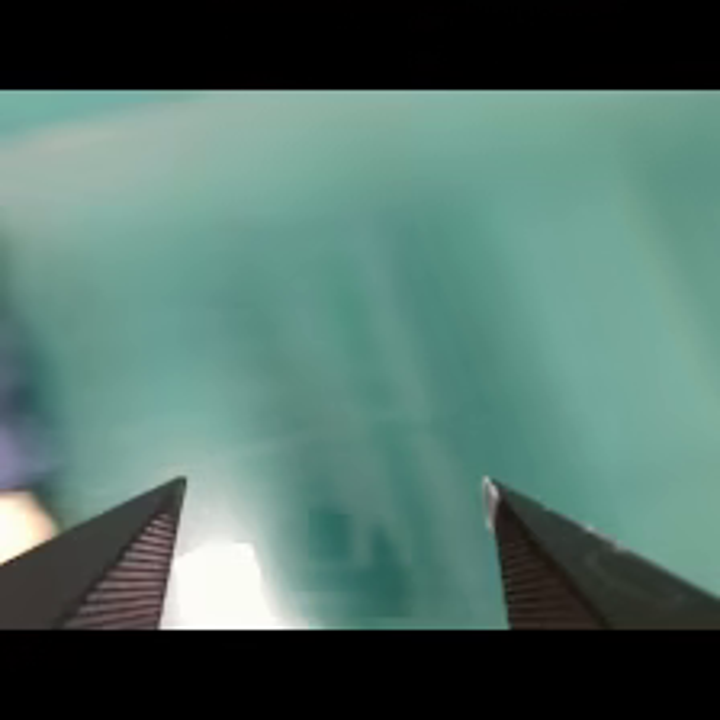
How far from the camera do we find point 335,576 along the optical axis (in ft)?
1.161

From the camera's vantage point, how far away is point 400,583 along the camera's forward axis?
0.352 metres
